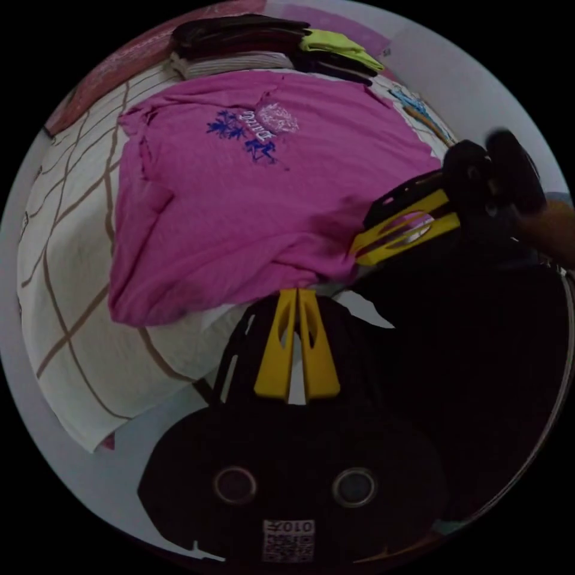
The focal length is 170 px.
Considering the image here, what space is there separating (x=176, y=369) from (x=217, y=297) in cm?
11.6

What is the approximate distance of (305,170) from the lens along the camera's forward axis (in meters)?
0.205

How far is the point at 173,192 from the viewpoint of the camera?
16.4 centimetres

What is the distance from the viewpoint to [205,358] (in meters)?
0.187

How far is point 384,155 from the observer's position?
0.260 m

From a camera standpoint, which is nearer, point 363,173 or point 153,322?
point 153,322

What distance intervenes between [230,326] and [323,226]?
0.563 ft

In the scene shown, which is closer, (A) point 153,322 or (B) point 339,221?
(A) point 153,322

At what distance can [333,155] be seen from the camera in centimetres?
22.1

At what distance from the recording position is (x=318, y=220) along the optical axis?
20.4 centimetres

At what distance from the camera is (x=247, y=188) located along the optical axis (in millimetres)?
187

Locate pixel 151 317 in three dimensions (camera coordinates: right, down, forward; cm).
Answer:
(-16.0, 2.8, 15.3)

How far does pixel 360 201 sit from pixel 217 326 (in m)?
0.271

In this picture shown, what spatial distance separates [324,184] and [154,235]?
23.8cm

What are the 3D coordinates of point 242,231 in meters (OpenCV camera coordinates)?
(-0.055, -0.072, 0.183)

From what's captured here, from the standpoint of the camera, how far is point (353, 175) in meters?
0.229

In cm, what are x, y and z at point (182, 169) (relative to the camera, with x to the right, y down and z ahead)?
(-14.9, -17.1, 16.6)

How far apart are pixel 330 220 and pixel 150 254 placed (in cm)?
23.1

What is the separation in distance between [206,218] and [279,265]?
10.5 centimetres

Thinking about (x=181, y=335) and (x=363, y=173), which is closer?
(x=181, y=335)

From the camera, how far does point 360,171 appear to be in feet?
0.769
